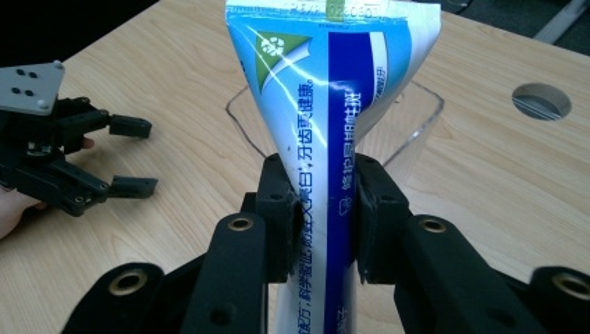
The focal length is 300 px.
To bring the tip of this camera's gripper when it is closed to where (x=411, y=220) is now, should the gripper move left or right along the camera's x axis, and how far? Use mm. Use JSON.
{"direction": "right", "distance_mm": 20}

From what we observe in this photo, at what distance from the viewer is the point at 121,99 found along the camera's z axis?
389mm

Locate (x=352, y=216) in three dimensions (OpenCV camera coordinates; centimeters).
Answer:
(1.6, 1.4, 8.5)

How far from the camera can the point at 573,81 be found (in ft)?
0.992

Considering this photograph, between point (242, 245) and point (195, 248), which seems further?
point (195, 248)

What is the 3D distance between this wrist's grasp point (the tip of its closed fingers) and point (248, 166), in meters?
0.201

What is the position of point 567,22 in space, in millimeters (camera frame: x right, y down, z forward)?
(1051, -555, 1163)

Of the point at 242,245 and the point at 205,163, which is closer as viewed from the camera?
the point at 242,245

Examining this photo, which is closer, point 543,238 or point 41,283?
point 543,238

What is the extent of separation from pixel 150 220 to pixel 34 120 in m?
0.123

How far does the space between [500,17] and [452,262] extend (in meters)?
1.620

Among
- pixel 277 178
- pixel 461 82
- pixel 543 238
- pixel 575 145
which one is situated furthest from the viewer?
pixel 461 82

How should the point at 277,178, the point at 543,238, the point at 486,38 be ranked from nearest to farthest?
the point at 277,178
the point at 543,238
the point at 486,38

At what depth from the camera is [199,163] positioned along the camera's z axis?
1.042 feet

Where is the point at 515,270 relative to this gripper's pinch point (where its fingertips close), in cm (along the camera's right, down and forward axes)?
(15.5, 7.0, 11.0)

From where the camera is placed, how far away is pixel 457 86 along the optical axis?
31.9 cm

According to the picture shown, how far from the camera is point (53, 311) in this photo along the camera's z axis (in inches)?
10.18

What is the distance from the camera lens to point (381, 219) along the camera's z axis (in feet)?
0.246

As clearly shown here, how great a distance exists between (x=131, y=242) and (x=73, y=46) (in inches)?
23.60

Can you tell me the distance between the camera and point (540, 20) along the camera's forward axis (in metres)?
1.234

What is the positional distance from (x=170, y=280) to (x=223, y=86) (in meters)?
0.337

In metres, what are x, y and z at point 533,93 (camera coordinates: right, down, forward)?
(0.250, -0.076, 0.314)

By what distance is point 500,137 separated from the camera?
281mm

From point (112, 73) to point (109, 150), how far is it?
0.144 metres

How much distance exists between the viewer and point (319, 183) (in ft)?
0.264

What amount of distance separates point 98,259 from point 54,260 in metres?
0.045

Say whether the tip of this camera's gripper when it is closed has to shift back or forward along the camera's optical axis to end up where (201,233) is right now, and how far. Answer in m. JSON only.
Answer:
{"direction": "forward", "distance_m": 0.164}
